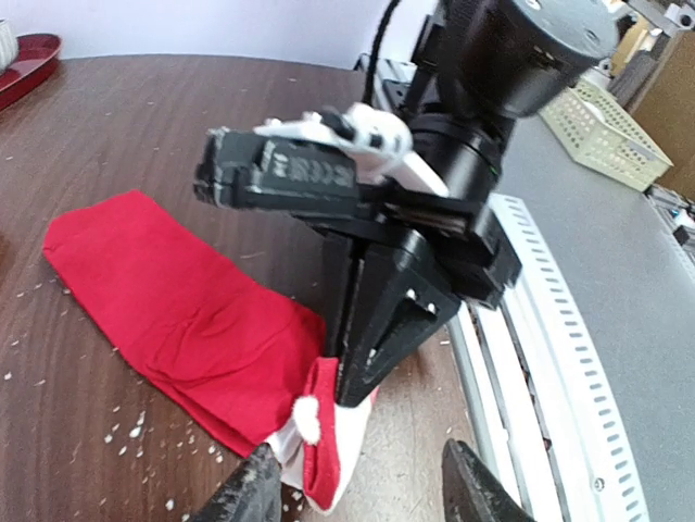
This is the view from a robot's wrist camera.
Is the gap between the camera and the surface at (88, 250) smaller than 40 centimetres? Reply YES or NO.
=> YES.
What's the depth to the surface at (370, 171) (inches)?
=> 5.4
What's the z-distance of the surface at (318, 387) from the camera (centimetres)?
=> 16.0
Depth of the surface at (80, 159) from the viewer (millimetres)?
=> 246
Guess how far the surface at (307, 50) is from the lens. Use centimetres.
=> 48.9
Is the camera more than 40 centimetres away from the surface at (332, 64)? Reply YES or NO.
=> YES.
